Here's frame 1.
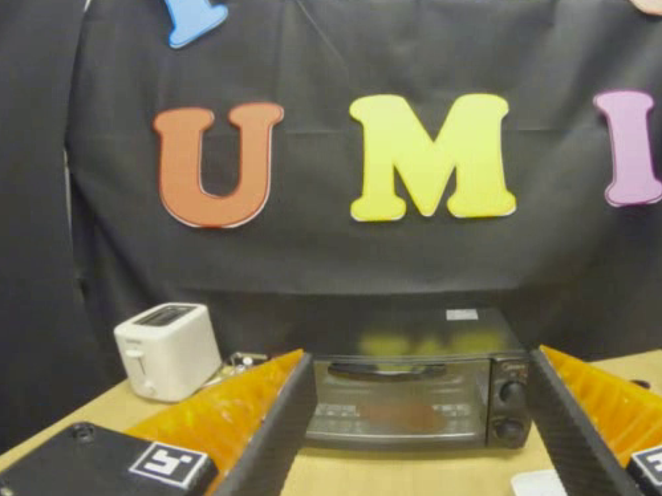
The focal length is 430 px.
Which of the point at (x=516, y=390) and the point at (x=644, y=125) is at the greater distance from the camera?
the point at (x=644, y=125)
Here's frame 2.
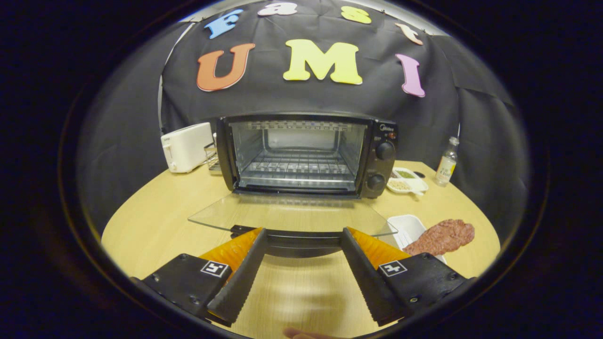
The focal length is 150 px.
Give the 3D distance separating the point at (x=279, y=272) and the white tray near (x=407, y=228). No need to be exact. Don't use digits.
nine inches
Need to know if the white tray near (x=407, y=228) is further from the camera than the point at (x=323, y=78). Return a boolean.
false
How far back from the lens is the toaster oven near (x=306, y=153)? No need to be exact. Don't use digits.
nineteen inches
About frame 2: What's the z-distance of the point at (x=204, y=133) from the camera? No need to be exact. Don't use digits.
nineteen inches
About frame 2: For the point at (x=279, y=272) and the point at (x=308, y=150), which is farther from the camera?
the point at (x=308, y=150)
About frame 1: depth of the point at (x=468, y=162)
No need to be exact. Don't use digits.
thirty-four inches
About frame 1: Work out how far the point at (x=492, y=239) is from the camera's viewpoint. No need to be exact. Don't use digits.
thirty-four inches
